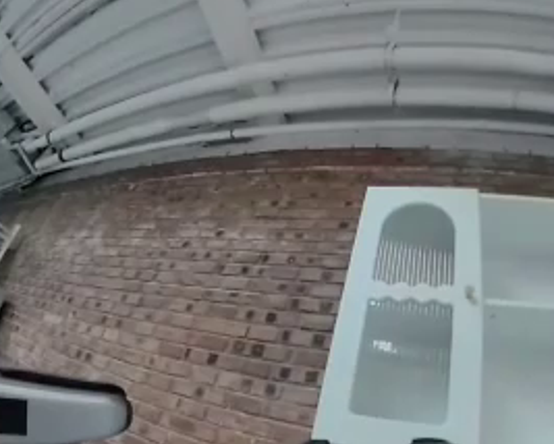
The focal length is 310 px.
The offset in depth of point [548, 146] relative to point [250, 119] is -1.8 feet.
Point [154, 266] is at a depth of 4.8 feet.
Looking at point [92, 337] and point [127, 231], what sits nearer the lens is point [92, 337].
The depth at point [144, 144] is 6.4 feet.
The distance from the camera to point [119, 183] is 7.1 feet.
